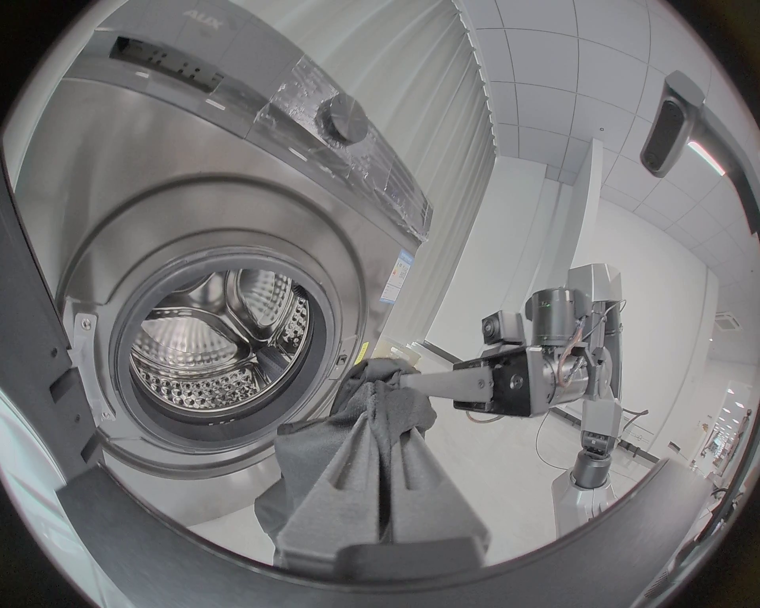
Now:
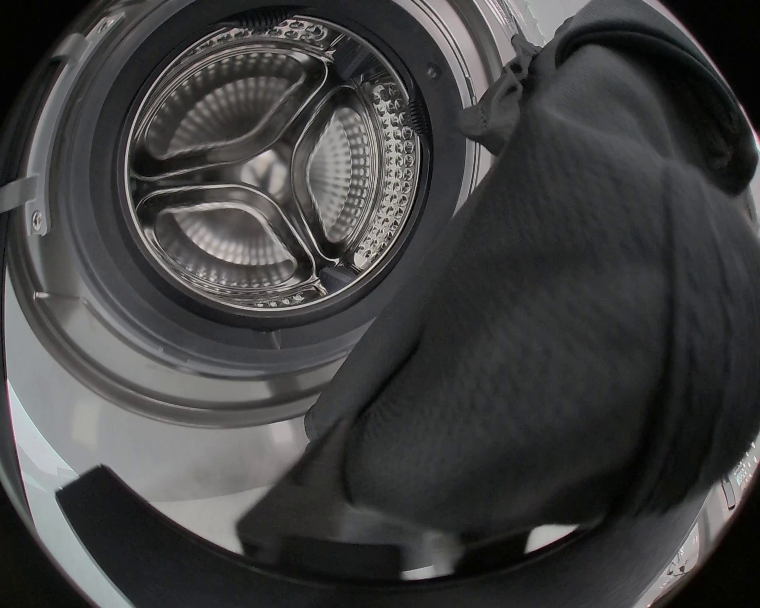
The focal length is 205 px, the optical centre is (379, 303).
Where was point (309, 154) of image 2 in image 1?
[236, 273]
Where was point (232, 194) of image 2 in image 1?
[182, 313]
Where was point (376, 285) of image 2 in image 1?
[286, 385]
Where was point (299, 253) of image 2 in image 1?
[238, 340]
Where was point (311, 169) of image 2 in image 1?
[240, 282]
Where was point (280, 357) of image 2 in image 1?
[236, 440]
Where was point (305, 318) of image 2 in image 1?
[246, 410]
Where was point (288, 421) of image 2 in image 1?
[244, 468]
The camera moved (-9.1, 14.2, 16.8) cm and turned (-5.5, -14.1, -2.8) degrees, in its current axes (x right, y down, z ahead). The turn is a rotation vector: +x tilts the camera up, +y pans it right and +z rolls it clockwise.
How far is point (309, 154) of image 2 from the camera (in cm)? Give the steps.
Match in image 1: (236, 273)
Lens distortion: too large to triangulate
Depth ~ 31.1 cm
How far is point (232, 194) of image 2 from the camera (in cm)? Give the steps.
Match in image 1: (182, 313)
Lens distortion: too large to triangulate
Depth ~ 27.9 cm
